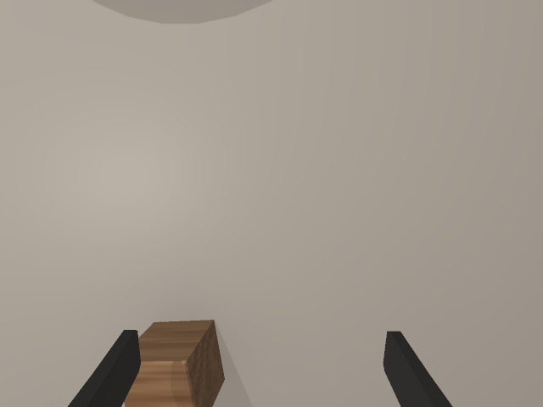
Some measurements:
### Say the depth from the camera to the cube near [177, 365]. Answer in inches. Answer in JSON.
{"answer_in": 4.0}

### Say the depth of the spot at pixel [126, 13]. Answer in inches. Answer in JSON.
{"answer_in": 4.4}

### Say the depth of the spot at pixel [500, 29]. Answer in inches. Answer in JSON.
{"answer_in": 3.7}

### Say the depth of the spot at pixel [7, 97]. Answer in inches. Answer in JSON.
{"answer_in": 4.9}

